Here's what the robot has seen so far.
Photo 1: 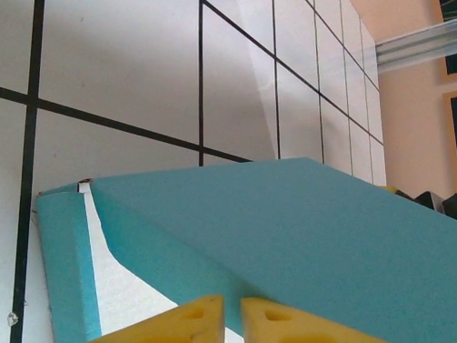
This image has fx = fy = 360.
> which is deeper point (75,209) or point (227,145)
Of point (75,209) and point (227,145), the one sitting further away is point (227,145).
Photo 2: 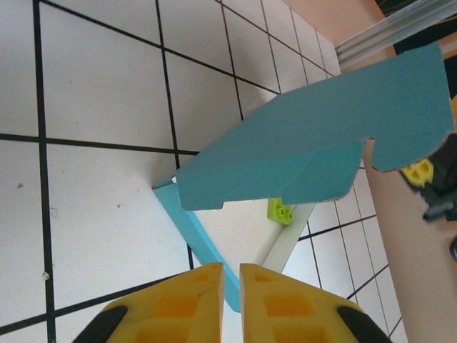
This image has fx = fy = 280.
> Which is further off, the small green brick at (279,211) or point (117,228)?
Between point (117,228) and the small green brick at (279,211), the one that lies farther from the camera is the small green brick at (279,211).
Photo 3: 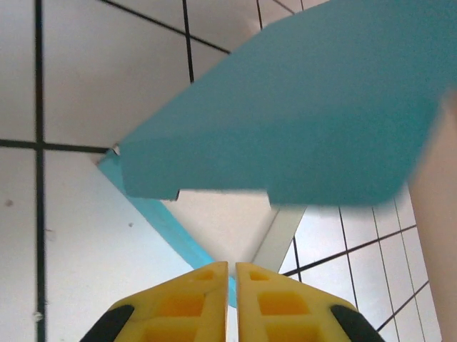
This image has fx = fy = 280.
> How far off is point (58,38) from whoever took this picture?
Point (58,38) has a depth from the camera of 15.5 cm.
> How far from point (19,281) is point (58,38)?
The real-world distance between point (58,38) and point (19,281) is approximately 12.6 cm.
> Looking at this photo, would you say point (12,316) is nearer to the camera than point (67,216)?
yes
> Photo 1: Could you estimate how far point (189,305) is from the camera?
From the lens, point (189,305) is about 8.2 cm away.
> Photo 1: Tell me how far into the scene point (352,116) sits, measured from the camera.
Point (352,116) sits 49.1 cm from the camera.
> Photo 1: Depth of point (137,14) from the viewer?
The depth of point (137,14) is 18.8 cm.
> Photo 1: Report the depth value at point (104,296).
The range from the camera to point (104,296) is 15.2 cm.
